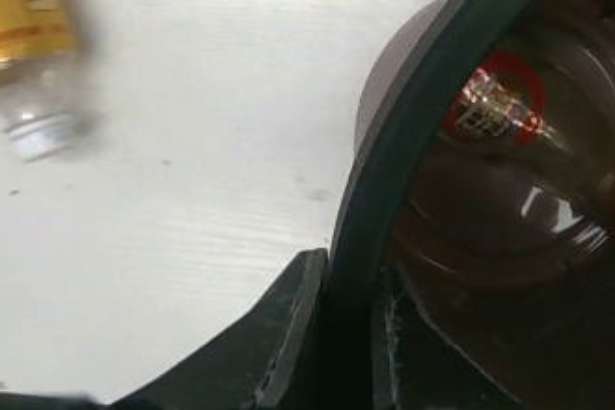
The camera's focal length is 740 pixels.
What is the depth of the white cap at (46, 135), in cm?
34.2
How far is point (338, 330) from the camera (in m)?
0.101
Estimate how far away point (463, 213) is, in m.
0.290
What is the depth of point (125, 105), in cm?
39.7
